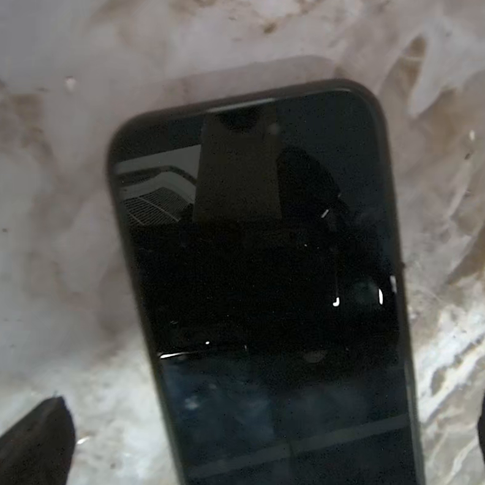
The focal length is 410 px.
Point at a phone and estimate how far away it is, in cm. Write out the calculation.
Pixel: (251, 185)
Edge pixels: (146, 337), (404, 304)
Size in the image = √((404 − 146)² + (337 − 304)²) = 260 px
Physical size ≈ 7.6 cm
Depth = focal length × physical size ÷ size in the image = 410 × 7.6 ÷ 260 = 12.0 cm
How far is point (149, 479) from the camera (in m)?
0.131
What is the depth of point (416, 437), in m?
0.133
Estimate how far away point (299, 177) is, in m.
0.114
